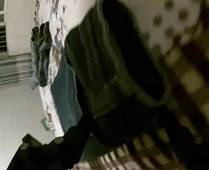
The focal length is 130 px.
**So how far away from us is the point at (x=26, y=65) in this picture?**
Approx. 199.8 centimetres

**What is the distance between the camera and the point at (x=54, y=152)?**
Approx. 7.0 centimetres

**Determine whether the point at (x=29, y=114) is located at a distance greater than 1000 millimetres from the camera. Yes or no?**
Yes

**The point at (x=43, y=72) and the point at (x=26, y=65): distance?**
Approx. 172.3 centimetres

